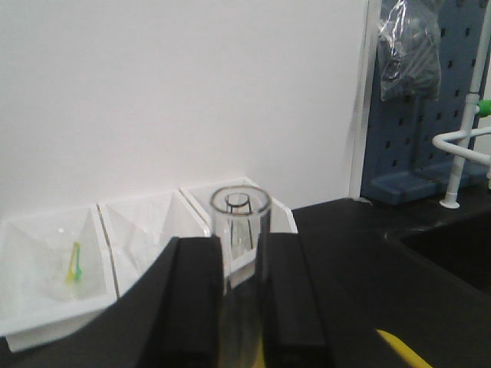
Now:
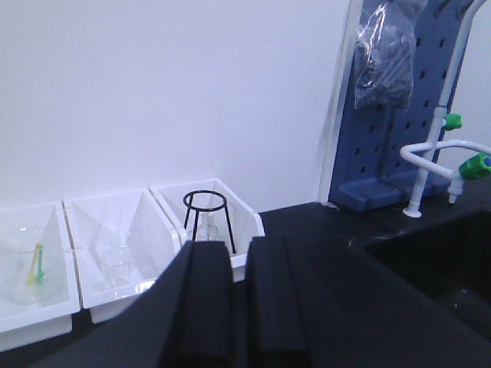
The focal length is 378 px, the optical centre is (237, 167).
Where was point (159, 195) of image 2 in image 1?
[190, 195]
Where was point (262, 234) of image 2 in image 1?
[295, 229]
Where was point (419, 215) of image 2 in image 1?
[457, 205]
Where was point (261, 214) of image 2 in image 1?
[293, 211]
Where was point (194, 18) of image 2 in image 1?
[216, 19]
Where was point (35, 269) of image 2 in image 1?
[73, 268]
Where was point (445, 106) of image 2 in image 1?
[477, 92]
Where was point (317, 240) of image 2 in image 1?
[350, 235]
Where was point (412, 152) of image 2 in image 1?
[446, 140]
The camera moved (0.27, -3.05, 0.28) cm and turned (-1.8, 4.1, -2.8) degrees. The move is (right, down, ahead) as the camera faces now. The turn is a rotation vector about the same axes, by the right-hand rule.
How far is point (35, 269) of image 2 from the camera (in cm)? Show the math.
In image 1: (73, 268)
Lens distortion: small
Without the rotation = (73, 268) rotated by (1.8, -4.1, 2.8) degrees = (37, 250)
Parallax in y = 250 - 269 = -19 px
Pixels from centre = 250 - 167 = 83 px
Depth = (focal length * move down - pixels from centre * move ahead) / parallax = (378 * (-3.05) - 83 * 0.28) / (-19) = (-1152.9 - 23.24) / (-19) = -1176.14 / (-19) = 61.9 cm
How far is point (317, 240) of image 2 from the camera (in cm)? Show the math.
In image 1: (350, 235)
Lens distortion: small
Without the rotation = (350, 235) rotated by (1.8, -4.1, 2.8) degrees = (318, 226)
Parallax in y = 226 - 240 = -14 px
Pixels from centre = 226 - 167 = 59 px
Depth = (focal length * move down - pixels from centre * move ahead) / parallax = (378 * (-3.05) - 59 * 0.28) / (-14) = (-1152.9 - 16.52) / (-14) = -1169.42 / (-14) = 83.5 cm
